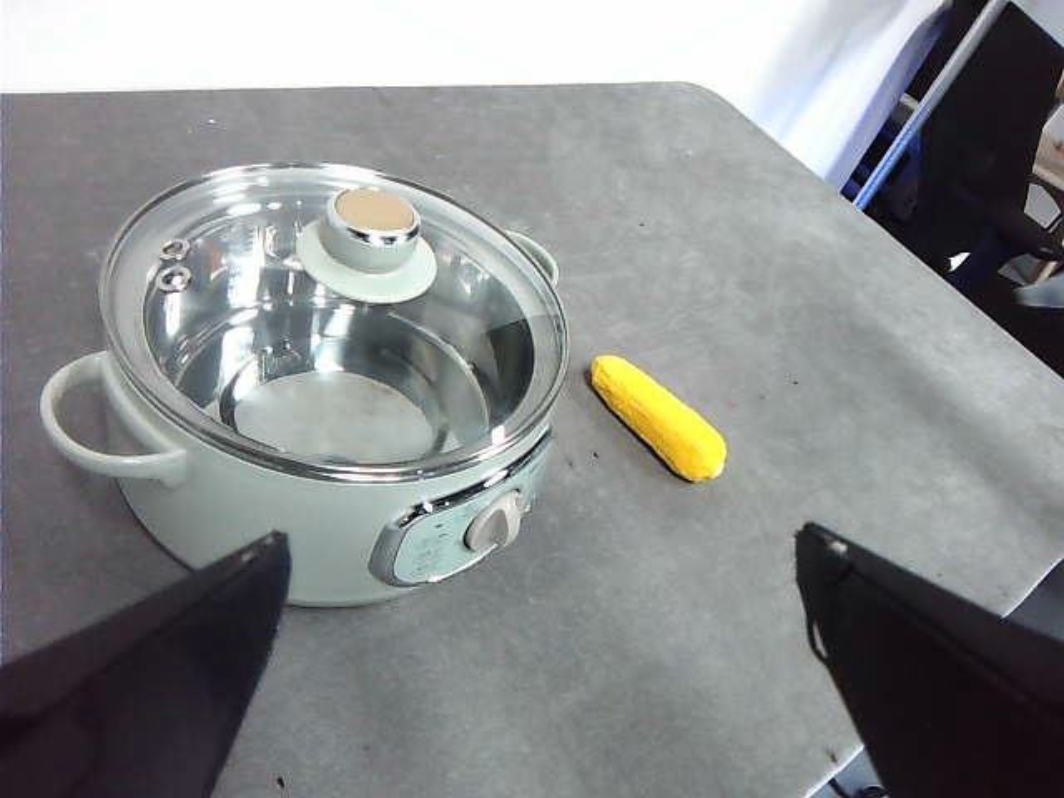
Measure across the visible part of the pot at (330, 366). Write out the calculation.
Physical size ≈ 24.2 cm
Edges: (102, 276), (538, 489)
Apparent size = √((538 - 102)² + (489 - 276)²) = 485 px
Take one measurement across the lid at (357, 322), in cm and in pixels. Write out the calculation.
Physical size ≈ 23.8 cm
Edges: (102, 313), (566, 330)
Apparent size = √((566 - 102)² + (330 - 313)²) = 464 px
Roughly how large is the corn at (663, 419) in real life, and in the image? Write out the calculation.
Physical size ≈ 13.6 cm
Edges: (600, 356), (719, 475)
Apparent size = √((719 - 600)² + (475 - 356)²) = 168 px
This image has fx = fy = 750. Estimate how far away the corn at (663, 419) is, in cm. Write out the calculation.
Depth = focal length × physical size / apparent size = 750 × 13.6 / 168 = 60.7 cm
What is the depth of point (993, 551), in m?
0.630
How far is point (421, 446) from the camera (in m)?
0.497
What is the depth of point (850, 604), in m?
0.113
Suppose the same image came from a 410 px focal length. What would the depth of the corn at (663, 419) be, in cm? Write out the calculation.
Depth = focal length × physical size / apparent size = 410 × 13.6 / 168 = 33.2 cm
